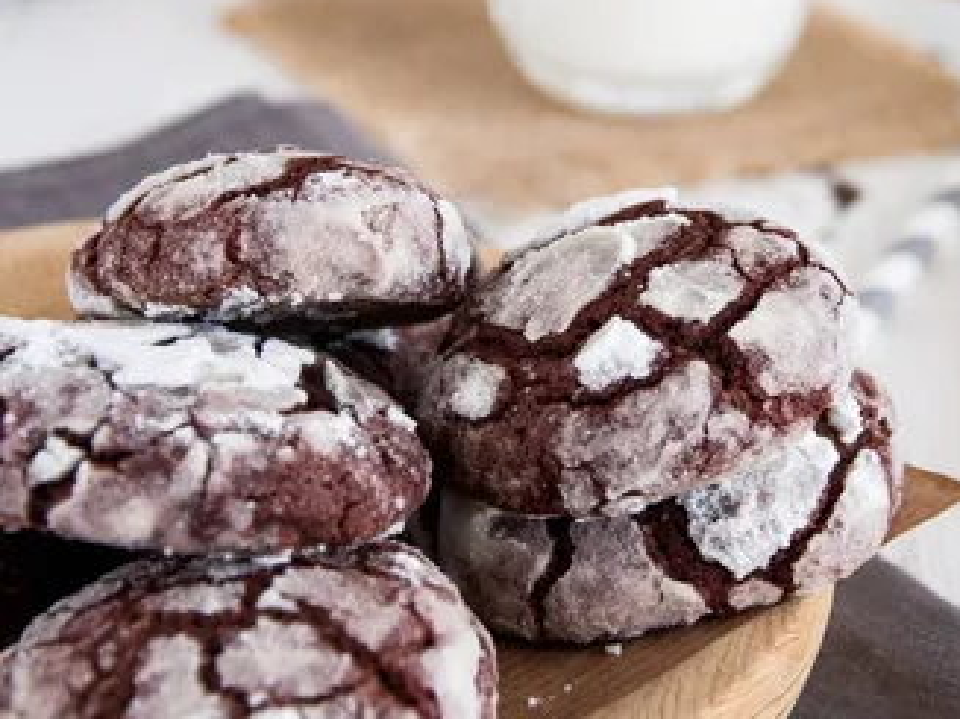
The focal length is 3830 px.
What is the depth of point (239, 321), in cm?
53.0
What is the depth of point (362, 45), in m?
0.789
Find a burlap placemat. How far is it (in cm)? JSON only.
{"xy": [544, 145], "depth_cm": 73.7}
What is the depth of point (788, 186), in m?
0.729
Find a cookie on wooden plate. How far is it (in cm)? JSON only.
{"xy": [685, 538], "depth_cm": 52.4}
